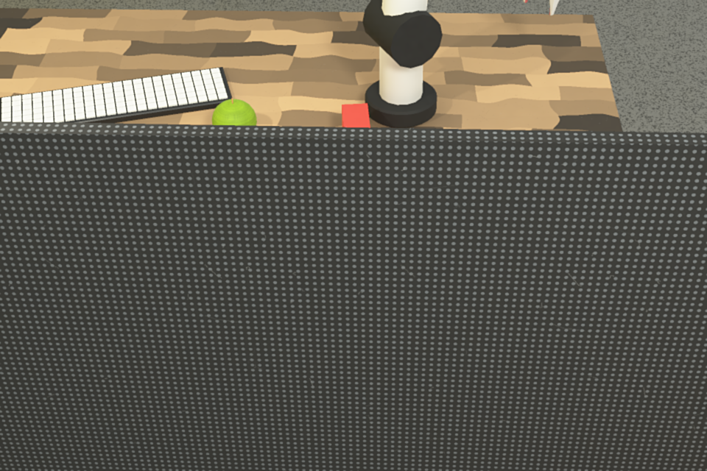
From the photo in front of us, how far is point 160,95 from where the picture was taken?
6.650ft

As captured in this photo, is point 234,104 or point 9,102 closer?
point 234,104

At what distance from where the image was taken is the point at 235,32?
225.0 centimetres

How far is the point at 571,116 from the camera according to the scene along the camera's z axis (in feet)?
6.50

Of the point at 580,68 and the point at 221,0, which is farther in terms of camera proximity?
the point at 221,0

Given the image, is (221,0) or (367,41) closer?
(367,41)

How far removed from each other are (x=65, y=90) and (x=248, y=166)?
3.638ft

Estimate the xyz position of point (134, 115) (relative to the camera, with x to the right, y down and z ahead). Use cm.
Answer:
(-40.7, -22.4, 198.3)

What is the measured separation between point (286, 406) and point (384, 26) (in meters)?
0.82

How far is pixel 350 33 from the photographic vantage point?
2238 millimetres

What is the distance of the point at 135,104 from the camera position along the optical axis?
6.586ft

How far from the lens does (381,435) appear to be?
130.2 centimetres

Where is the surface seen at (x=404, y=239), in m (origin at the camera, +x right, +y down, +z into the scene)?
(0.053, 0.004, 1.104)

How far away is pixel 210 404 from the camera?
4.205 feet

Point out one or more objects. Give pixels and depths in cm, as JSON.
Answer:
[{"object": "keyboard", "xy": [121, 99], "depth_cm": 201.7}]

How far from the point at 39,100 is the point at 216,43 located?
1.289 ft

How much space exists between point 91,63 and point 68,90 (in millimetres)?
133

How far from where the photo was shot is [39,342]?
1229 millimetres
